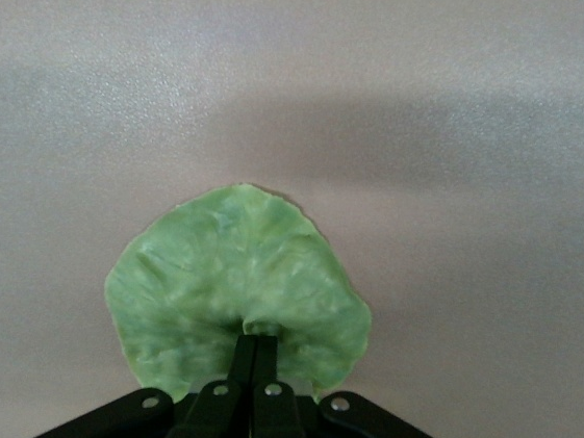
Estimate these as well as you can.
The leaf at (x=222, y=266) is how far from the camera?
15.0 centimetres from the camera.
Compare the surface at (x=446, y=365) with the surface at (x=175, y=101): which one is closer to the camera?
The surface at (x=175, y=101) is nearer the lens.
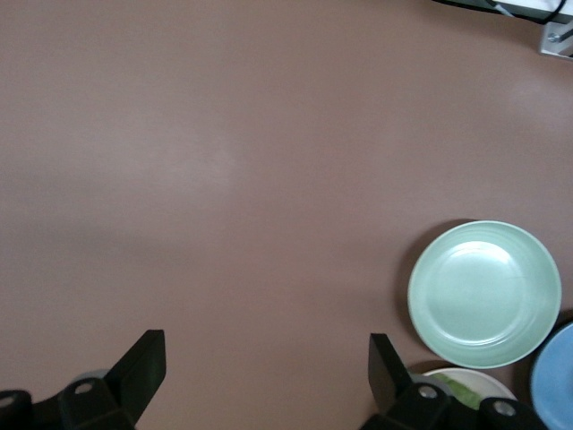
The surface at (x=71, y=278) is how far from the camera?
49.0 centimetres from the camera.
